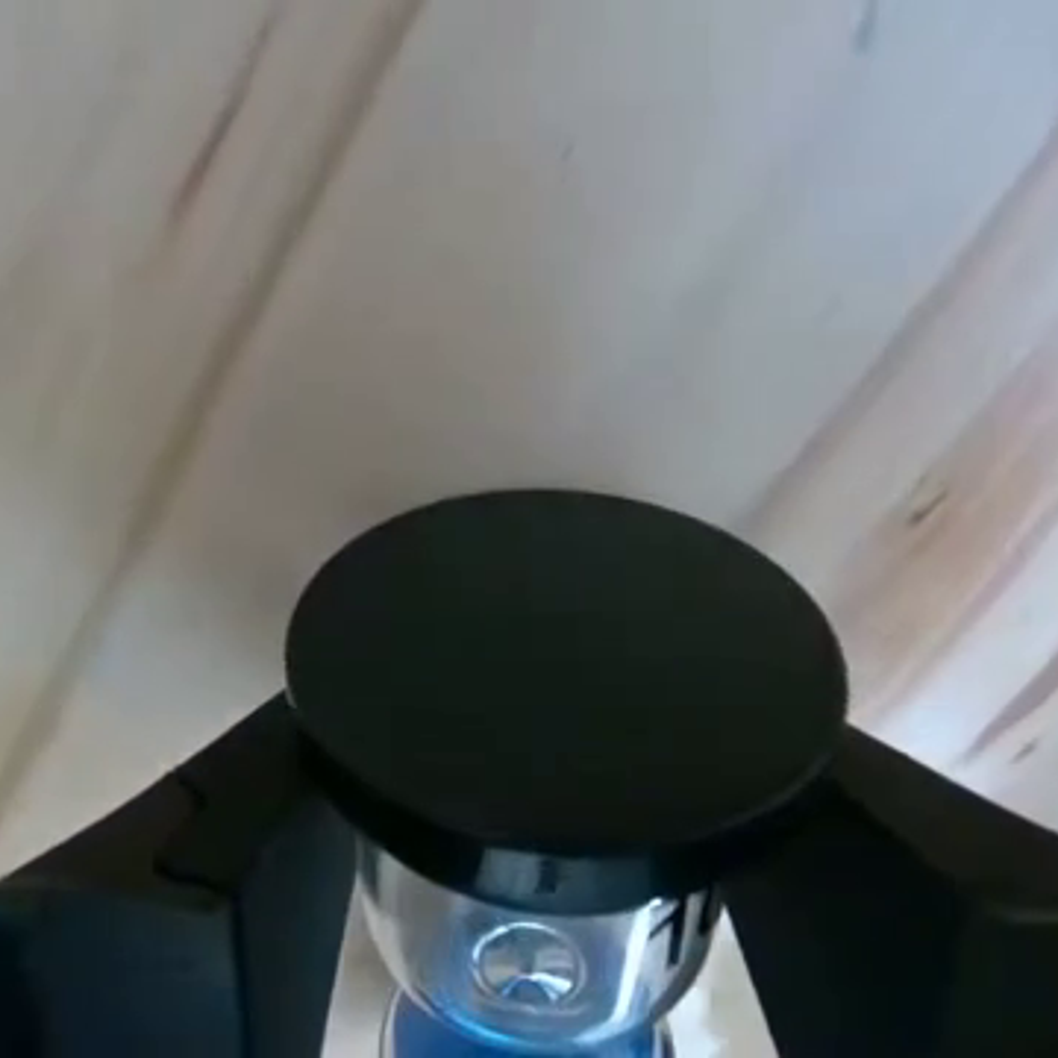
- Determine the physical width of the black round lid. Tell me briefly.
- The black round lid measures 4.7 cm across.
- distance camera the black round lid
Tell me briefly.
- The distance between the lens and the black round lid is 8.1 cm.
